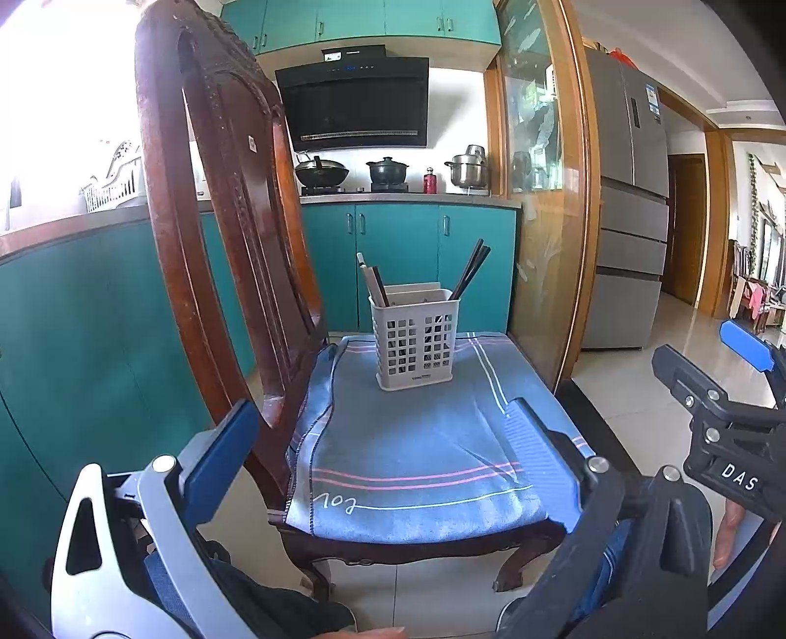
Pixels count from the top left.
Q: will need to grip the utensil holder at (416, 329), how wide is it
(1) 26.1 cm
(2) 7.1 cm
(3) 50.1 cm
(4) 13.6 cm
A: (4) 13.6 cm
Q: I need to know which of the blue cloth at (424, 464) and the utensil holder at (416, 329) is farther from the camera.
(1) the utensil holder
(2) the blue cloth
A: (1) the utensil holder
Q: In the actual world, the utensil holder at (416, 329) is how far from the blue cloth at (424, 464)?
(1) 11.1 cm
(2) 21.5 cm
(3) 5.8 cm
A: (2) 21.5 cm
